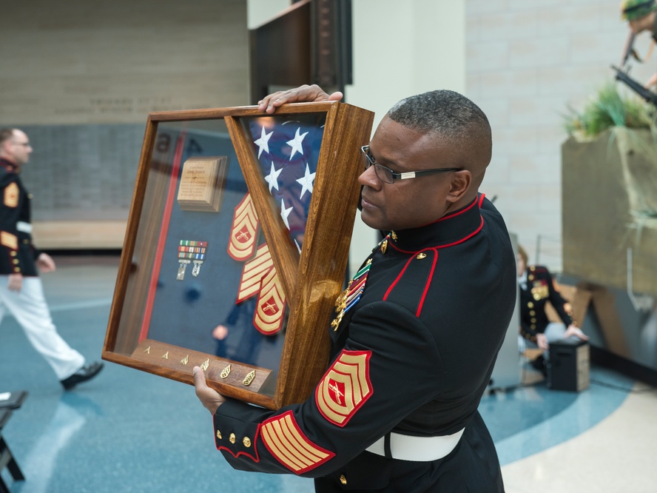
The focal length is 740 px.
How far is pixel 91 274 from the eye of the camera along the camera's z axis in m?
10.5

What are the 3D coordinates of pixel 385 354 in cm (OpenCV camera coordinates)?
(9, 17, 118)

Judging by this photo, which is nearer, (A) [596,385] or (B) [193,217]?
(B) [193,217]

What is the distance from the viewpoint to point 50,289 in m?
9.17

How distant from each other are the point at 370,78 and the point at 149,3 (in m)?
8.33

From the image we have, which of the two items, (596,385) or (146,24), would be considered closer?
(596,385)

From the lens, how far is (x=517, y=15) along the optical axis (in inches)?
327

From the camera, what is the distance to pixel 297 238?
4.76 ft

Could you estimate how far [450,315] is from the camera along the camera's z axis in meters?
1.21

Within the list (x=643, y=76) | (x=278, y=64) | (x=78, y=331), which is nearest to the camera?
(x=278, y=64)

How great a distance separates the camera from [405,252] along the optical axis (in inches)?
52.3

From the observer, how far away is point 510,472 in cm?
347

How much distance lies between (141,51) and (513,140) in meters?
7.27

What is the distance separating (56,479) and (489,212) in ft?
8.75

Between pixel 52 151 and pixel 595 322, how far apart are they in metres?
10.4

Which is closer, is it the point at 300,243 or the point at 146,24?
the point at 300,243

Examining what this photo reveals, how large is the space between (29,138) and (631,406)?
36.9ft

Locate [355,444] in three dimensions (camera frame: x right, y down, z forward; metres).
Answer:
(0.04, 0.33, 1.23)

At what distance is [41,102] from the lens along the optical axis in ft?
42.5

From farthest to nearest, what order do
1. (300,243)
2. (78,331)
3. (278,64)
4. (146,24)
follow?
1. (146,24)
2. (78,331)
3. (278,64)
4. (300,243)

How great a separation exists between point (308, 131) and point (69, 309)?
22.6ft

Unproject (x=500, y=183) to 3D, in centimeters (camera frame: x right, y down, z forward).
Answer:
(199, -72, 857)

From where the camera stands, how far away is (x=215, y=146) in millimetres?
1633
